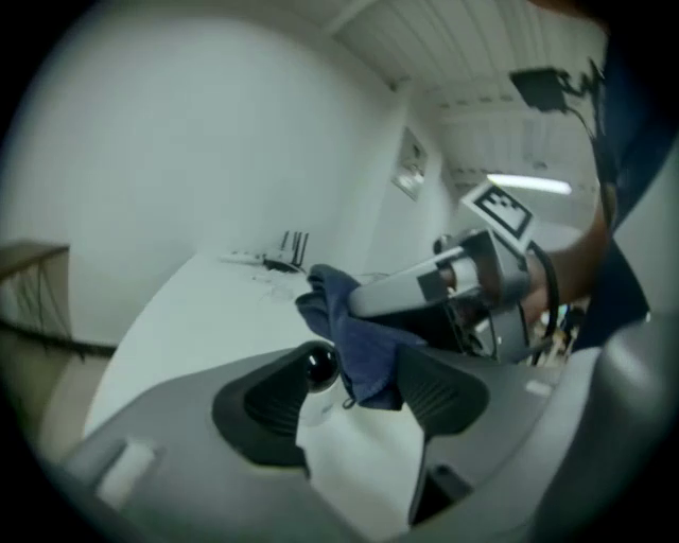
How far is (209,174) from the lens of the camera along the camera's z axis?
624mm

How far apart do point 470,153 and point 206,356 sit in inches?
126.23

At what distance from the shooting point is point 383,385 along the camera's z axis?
89 mm

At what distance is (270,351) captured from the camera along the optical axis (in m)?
0.278

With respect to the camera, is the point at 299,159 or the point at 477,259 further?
the point at 299,159

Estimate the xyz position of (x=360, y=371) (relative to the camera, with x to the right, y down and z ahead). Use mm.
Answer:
(10, 67, 95)

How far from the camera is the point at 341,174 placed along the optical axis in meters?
1.086

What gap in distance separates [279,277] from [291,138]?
870mm

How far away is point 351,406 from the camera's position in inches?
8.04

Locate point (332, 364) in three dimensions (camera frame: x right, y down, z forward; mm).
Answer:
(-15, 108, 167)

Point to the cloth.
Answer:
(355, 340)

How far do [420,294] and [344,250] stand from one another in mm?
1221

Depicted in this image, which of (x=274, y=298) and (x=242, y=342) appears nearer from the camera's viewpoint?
(x=242, y=342)

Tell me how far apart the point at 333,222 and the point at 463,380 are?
1.213m

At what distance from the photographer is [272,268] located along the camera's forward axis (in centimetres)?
77.5

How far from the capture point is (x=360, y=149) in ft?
3.571

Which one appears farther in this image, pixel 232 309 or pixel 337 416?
pixel 232 309

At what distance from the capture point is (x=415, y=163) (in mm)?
1237
